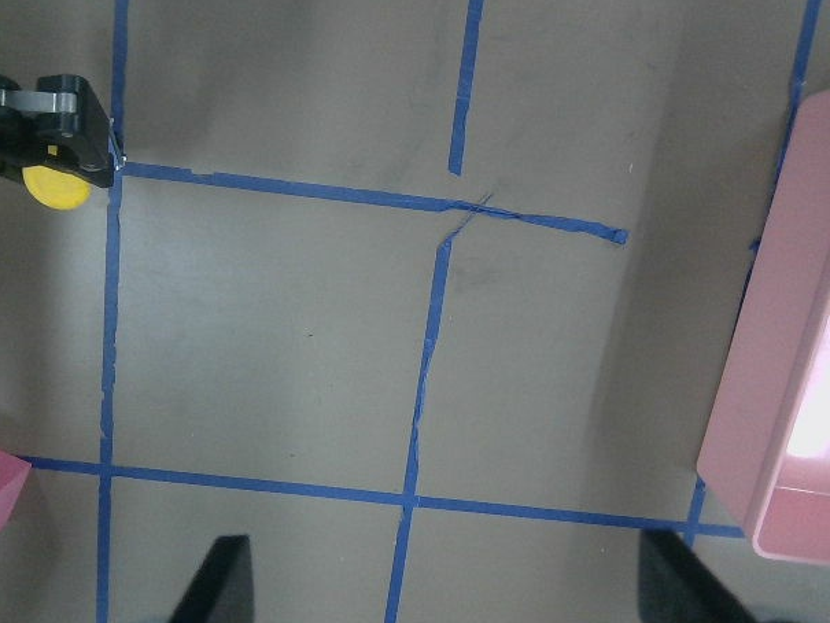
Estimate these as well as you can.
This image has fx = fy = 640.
Relative to my fingertips, how far to the side is the pink bin at pixel column 764, row 459? A rough figure will do.
It's 23 centimetres to the right.
remaining fingertip advance to the pink bin at pixel column 764, row 459? A rough figure will do.
Estimated 25 centimetres.
